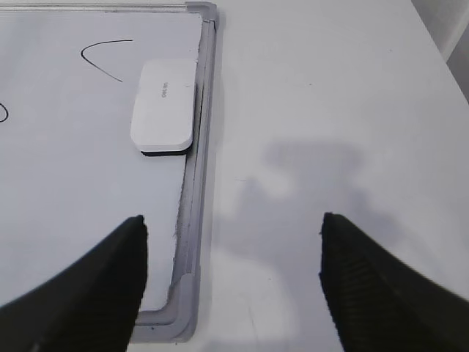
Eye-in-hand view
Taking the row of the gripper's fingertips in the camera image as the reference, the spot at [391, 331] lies below it.
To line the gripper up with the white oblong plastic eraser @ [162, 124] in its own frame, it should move 0.066 m to the left and 0.040 m down.
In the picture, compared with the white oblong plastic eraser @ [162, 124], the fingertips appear lower.
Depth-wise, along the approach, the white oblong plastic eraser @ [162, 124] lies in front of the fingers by 0.244 m.
